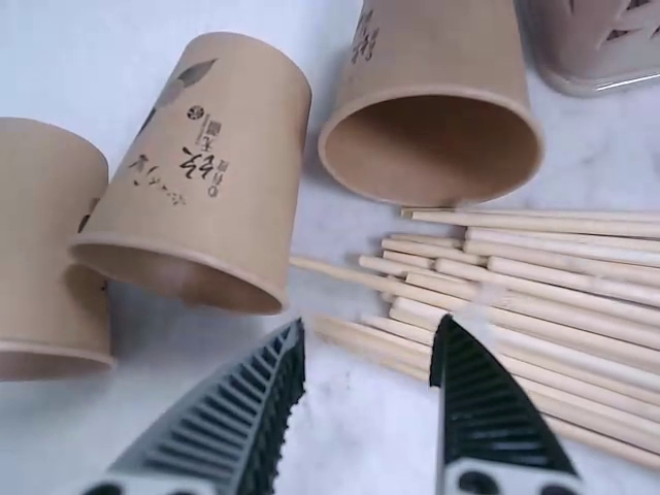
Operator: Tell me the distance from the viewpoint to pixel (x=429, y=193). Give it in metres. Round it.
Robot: Pixel (x=429, y=193) sits 0.19 metres from the camera.
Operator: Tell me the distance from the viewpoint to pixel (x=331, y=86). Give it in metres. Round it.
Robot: Pixel (x=331, y=86) sits 0.21 metres from the camera.
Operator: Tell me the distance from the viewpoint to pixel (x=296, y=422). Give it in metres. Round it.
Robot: Pixel (x=296, y=422) sits 0.18 metres from the camera.
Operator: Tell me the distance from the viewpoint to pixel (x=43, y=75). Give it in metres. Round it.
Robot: Pixel (x=43, y=75) sits 0.24 metres from the camera.
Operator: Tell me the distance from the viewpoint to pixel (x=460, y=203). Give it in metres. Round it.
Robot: Pixel (x=460, y=203) sits 0.19 metres from the camera.
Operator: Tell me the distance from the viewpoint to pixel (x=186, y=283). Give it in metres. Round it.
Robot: Pixel (x=186, y=283) sits 0.20 metres from the camera.
